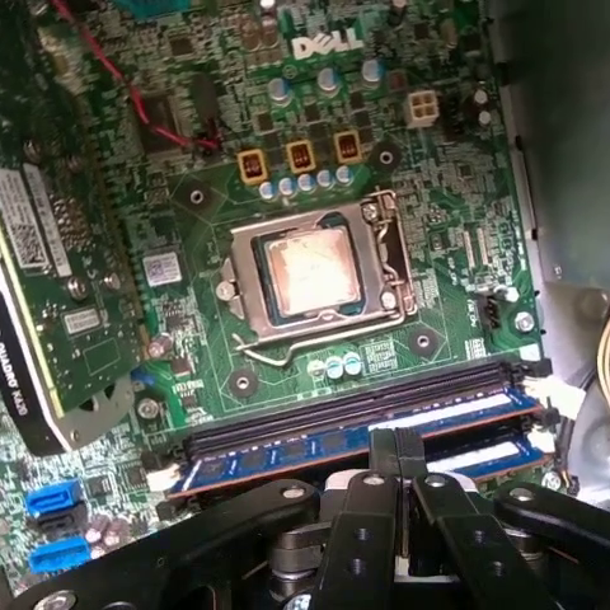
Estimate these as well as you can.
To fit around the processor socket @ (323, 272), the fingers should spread five centimetres.
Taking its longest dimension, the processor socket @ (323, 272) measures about seven centimetres.
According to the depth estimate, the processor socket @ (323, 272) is twenty centimetres from the camera.
